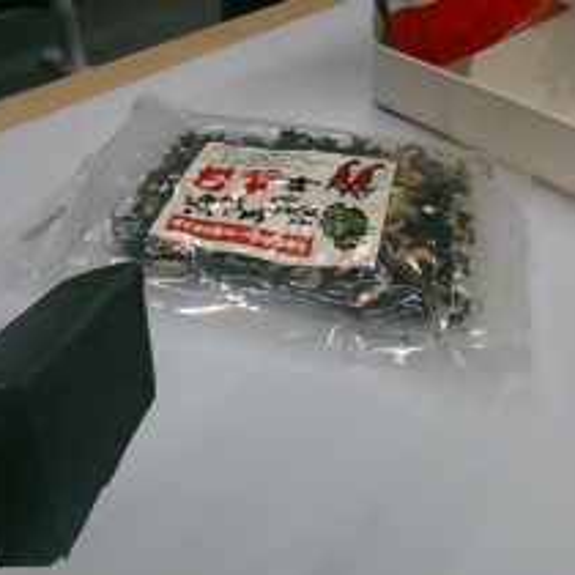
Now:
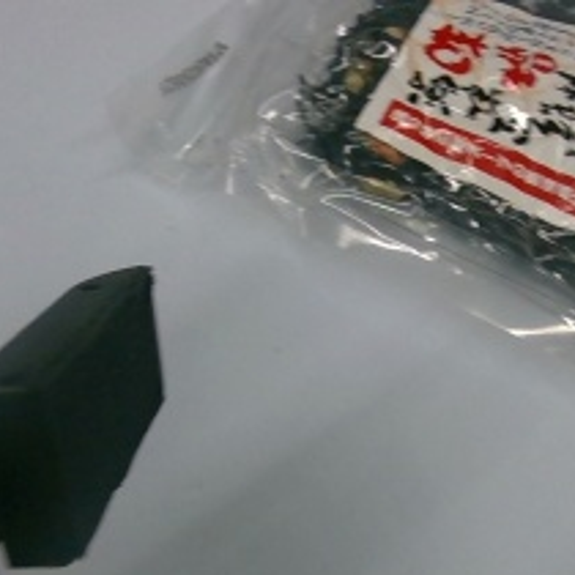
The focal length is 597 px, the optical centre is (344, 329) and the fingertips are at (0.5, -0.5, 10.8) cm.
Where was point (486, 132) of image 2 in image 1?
[235, 221]
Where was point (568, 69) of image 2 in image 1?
[289, 175]
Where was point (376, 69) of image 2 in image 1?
[163, 200]
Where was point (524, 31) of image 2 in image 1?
[261, 160]
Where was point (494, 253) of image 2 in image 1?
[250, 291]
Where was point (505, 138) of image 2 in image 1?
[248, 221]
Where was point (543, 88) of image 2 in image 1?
[273, 189]
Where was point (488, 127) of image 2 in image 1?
[237, 217]
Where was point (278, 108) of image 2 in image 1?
[98, 233]
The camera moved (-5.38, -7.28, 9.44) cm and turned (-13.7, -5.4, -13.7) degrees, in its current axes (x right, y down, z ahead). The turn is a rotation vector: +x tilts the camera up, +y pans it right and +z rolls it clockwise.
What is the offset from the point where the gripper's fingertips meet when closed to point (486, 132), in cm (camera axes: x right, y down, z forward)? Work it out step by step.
In image 1: (235, 221)
Lens distortion: small
With the camera's turn undone = (235, 221) rotated by (13.7, 5.4, 13.7) degrees = (334, 49)
Disparity in x = 334 − 486 = -152 px
Pixels from centre = 334 − 344 = -10 px
Depth = (focal length × move right − pixels from centre × move ahead) / disparity = (597 × (-5.38) − (-10) × 9.44) / (-152) = (-3211.86 − (-94.4)) / (-152) = -3117.46 / (-152) = 20.5 cm
Right of the camera = (x − centre x) × depth / focal length = (486 − 344) × 20.5 / 597 = 4.9 cm
Down from the camera = (y − centre y) × depth / focal length = (132 − 329) × 20.5 / 597 = -6.8 cm
From the fingertips = (right, down, depth) − fingertips = (4.9, -6.8, 20.5) − (0.5, -0.5, 10.8) = (4.4, -6.3, 9.7) cm
Between the fingers? no
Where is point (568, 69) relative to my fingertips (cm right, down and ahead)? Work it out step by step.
In image 1: (289, 175)
Lens distortion: small
With the camera's turn undone = (289, 175) rotated by (13.7, 5.4, 13.7) degrees = (402, 8)
Disparity in x = 402 − 568 = -166 px
Pixels from centre = 402 − 344 = 58 px
Depth = (focal length × move right − pixels from centre × move ahead) / disparity = (597 × (-5.38) − 58 × 9.44) / (-166) = (-3211.86 − 547.52) / (-166) = -3759.38 / (-166) = 22.6 cm
Right of the camera = (x − centre x) × depth / focal length = (568 − 344) × 22.6 / 597 = 8.5 cm
Down from the camera = (y − centre y) × depth / focal length = (69 − 329) × 22.6 / 597 = -9.8 cm
From the fingertips = (right, down, depth) − fingertips = (8.5, -9.8, 22.6) − (0.5, -0.5, 10.8) = (8.0, -9.3, 11.8) cm
Between the fingers? no
